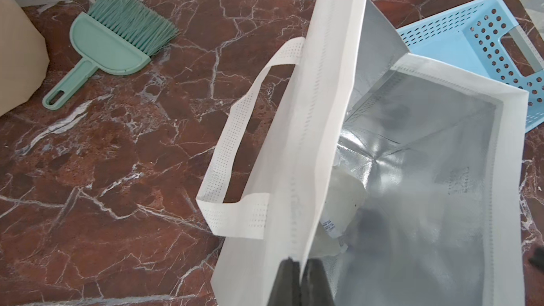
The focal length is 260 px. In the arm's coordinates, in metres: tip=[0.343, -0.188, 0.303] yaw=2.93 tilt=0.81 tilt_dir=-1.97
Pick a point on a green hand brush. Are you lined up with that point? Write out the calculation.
Green hand brush: pixel (110, 45)
Where the gripper would land if it went straight down: (261, 233)
Error right in the image ≈ -0.234 m
Error up in the image ≈ 0.248 m
Image right, in the arm's axes = (cos(yaw), sin(yaw)) = (cos(2.93), sin(2.93)) = (-0.978, 0.210)
Image up, in the arm's axes = (-sin(yaw), cos(yaw)) = (-0.210, -0.978)
Move = error right × image right + error up × image up = -0.234 × (-0.978, 0.210) + 0.248 × (-0.210, -0.978) = (0.177, -0.292) m
Target = tip + move = (0.343, -0.188) + (0.177, -0.292) = (0.520, -0.480) m
Distance to move = √(0.177² + (-0.292)²) = 0.341 m
Lined up (within 0.02 m)? 0.341 ≥ 0.02, so no
